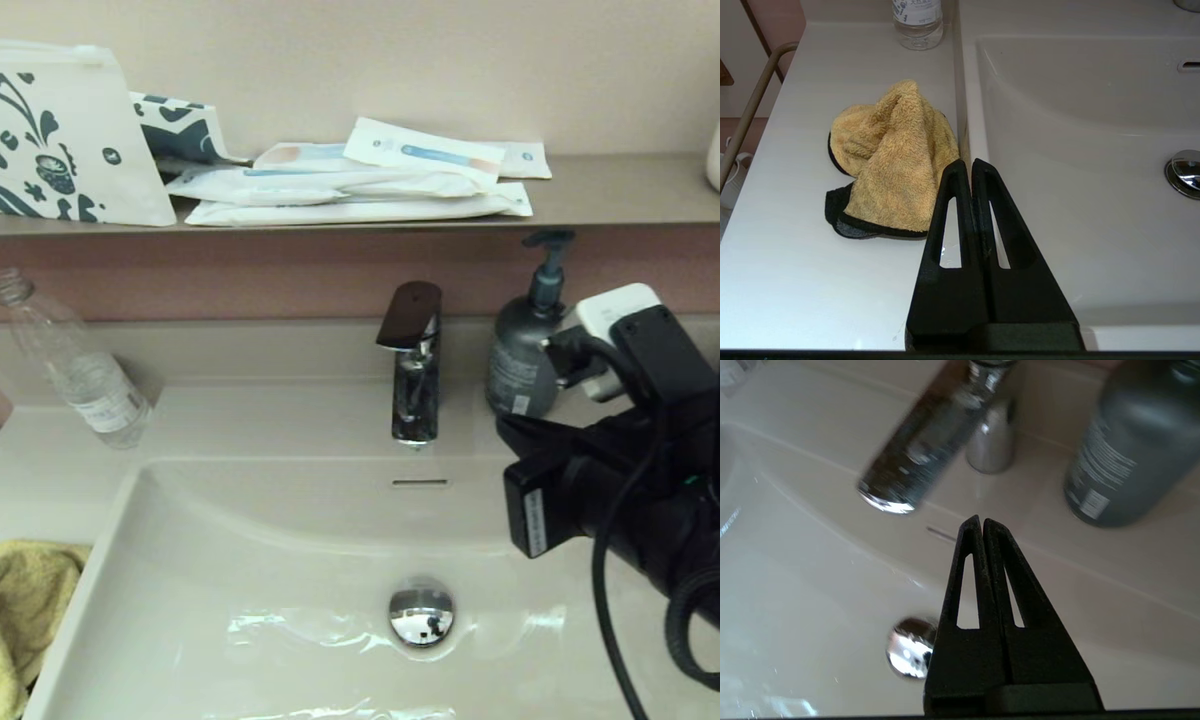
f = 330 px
Comparing the point at (1148, 211) with the point at (890, 162), the object at greater depth is the point at (1148, 211).
The actual distance between the towel located at (891, 160) and the point at (1148, 211) is close to 30.7 centimetres.
As the crow flies, the point at (734, 337) to the point at (738, 268) is 5.7 centimetres.
